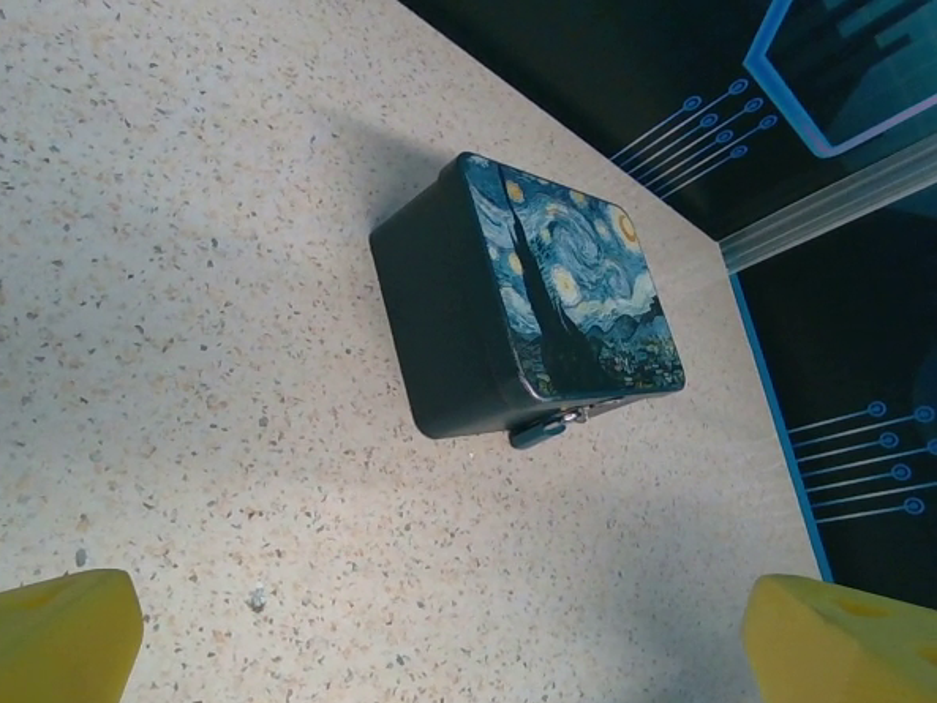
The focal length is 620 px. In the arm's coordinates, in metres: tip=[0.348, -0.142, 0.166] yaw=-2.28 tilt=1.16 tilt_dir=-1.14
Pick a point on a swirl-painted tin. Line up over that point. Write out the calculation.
Swirl-painted tin: at (558, 300)
Where the gripper would land: (104, 662)
Gap right in the image ≈ 0.148 m
Gap up in the image ≈ 0.172 m
Image right, in the arm's axes = (cos(yaw), sin(yaw)) = (cos(-2.28), sin(-2.28)) = (-0.651, -0.759)
Image up, in the arm's axes = (-sin(yaw), cos(yaw)) = (0.759, -0.651)
Move = gap right × image right + gap up × image up = 0.148 × (-0.651, -0.759) + 0.172 × (0.759, -0.651) = (0.034, -0.224) m
Target = tip + move = (0.348, -0.142) + (0.034, -0.224) = (0.382, -0.366) m
Length of the move = √(0.034² + (-0.224)²) = 0.227 m
Already lined up (within 0.02 m)? 0.227 ≥ 0.02, so no
